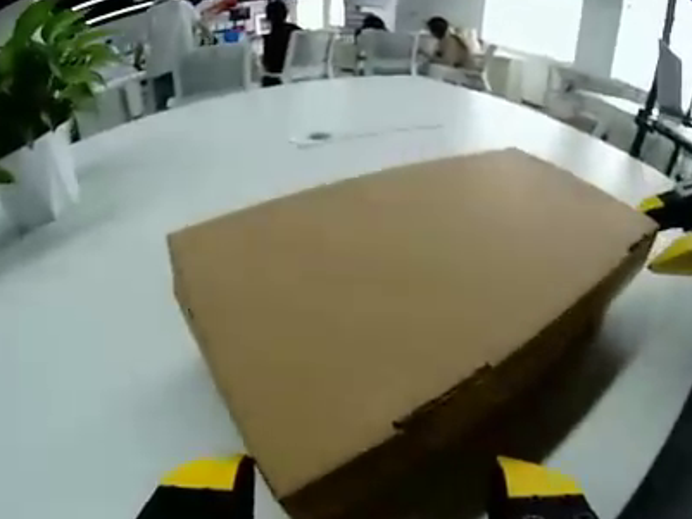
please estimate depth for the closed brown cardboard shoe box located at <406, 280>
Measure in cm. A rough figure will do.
Approximately 15 centimetres.
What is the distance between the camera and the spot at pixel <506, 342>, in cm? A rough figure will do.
Approximately 12 centimetres.
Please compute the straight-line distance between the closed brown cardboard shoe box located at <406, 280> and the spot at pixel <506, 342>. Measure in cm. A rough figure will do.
Approximately 5 centimetres.
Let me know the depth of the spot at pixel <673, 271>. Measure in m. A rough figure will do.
Approximately 0.18 metres.
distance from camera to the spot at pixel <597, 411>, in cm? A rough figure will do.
Approximately 18 centimetres.
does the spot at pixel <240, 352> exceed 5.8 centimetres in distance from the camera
Yes.
